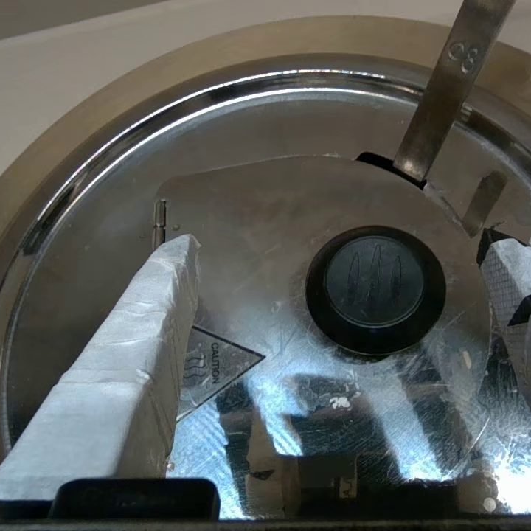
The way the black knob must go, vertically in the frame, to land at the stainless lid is up.
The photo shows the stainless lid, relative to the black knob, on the left.
